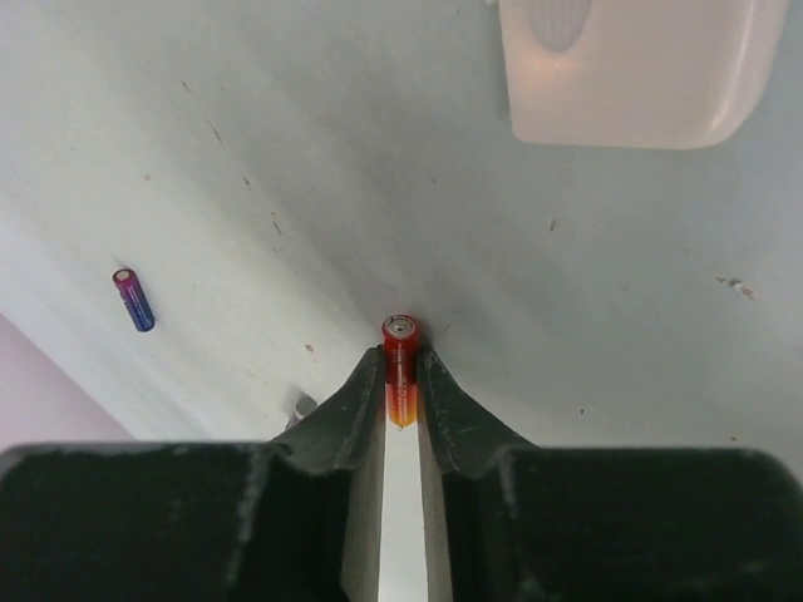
gripper-closest of the purple battery at (127,281) and the red battery at (399,329) = red battery
